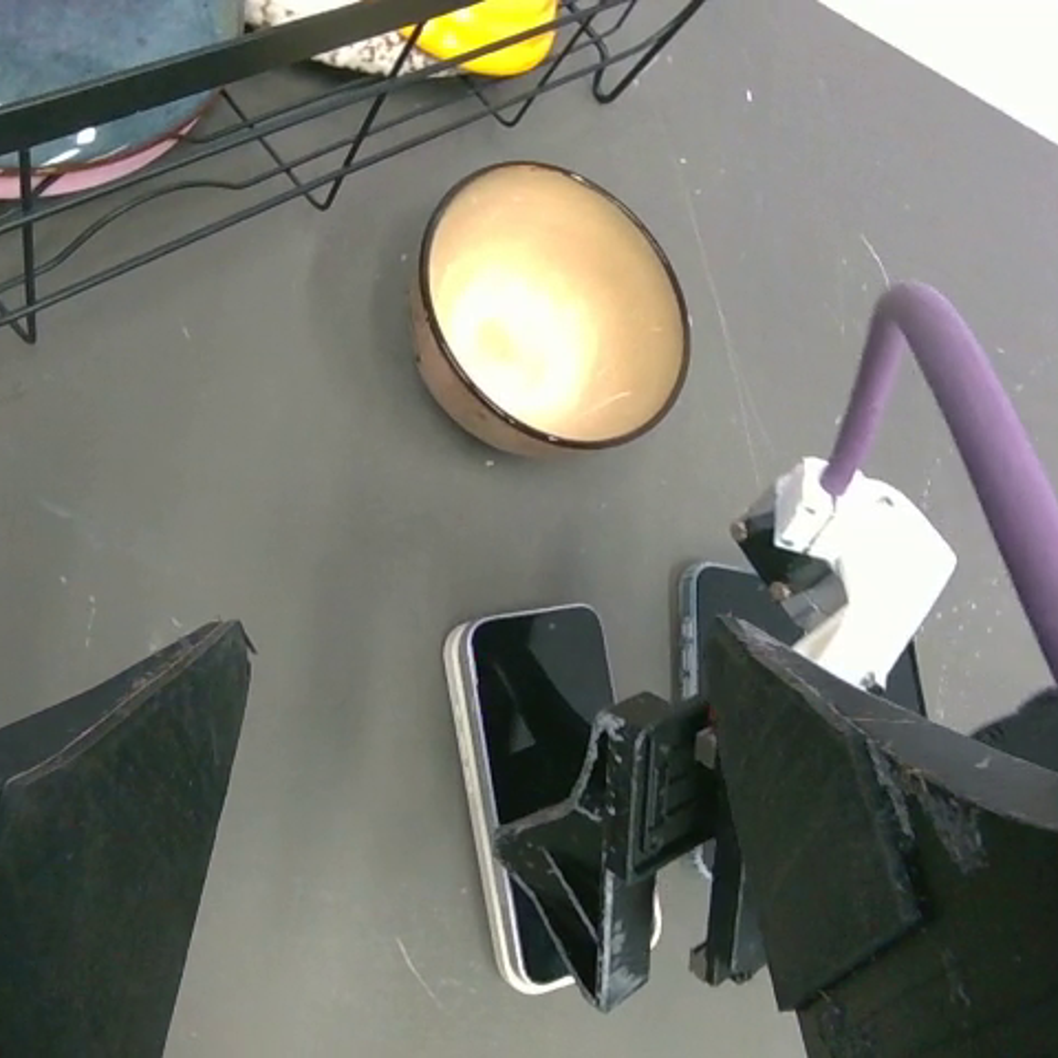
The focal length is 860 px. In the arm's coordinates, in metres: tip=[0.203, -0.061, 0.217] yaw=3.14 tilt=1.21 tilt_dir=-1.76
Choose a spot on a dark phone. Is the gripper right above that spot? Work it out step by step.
Dark phone: pixel (541, 662)
Where the gripper would land: (245, 725)
Gap right in the image ~ 0.119 m
Gap up in the image ~ 0.029 m
Image right, in the arm's axes = (cos(yaw), sin(yaw)) = (cos(3.14), sin(3.14)) = (-1.000, 0.002)
Image up, in the arm's axes = (-sin(yaw), cos(yaw)) = (-0.002, -1.000)
Move = gap right * image right + gap up * image up = 0.119 * (-1.000, 0.002) + 0.029 * (-0.002, -1.000) = (-0.119, -0.029) m
Goal = tip + move = (0.203, -0.061) + (-0.119, -0.029) = (0.084, -0.090) m
Distance to move = sqrt((-0.119)**2 + (-0.029)**2) = 0.122 m
Lined up (within 0.02 m)? 0.122 >= 0.02, so no
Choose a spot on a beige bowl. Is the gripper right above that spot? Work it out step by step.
Beige bowl: pixel (552, 331)
Where the gripper would land: (245, 725)
Gap right in the image ~ 0.127 m
Gap up in the image ~ 0.187 m
Image right, in the arm's axes = (cos(yaw), sin(yaw)) = (cos(3.14), sin(3.14)) = (-1.000, 0.002)
Image up, in the arm's axes = (-sin(yaw), cos(yaw)) = (-0.002, -1.000)
Move = gap right * image right + gap up * image up = 0.127 * (-1.000, 0.002) + 0.187 * (-0.002, -1.000) = (-0.127, -0.187) m
Goal = tip + move = (0.203, -0.061) + (-0.127, -0.187) = (0.076, -0.248) m
Distance to move = sqrt((-0.127)**2 + (-0.187)**2) = 0.226 m
Lined up (within 0.02 m)? 0.226 >= 0.02, so no
